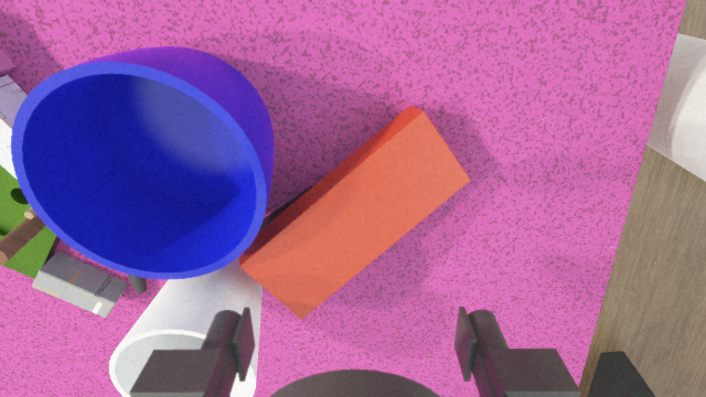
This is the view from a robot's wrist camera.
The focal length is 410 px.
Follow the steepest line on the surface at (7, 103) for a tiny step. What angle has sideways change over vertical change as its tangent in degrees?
roughly 0 degrees
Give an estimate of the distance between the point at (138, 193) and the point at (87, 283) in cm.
roughly 9.5 cm
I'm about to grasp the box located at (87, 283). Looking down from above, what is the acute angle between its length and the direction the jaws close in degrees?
roughly 37 degrees
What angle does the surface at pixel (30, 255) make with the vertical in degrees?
roughly 90 degrees
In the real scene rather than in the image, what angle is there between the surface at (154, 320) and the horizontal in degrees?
roughly 83 degrees
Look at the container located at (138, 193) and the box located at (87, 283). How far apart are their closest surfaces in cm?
roughly 8.8 cm
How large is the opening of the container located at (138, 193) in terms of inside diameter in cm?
roughly 11.1 cm
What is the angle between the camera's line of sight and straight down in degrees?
roughly 30 degrees
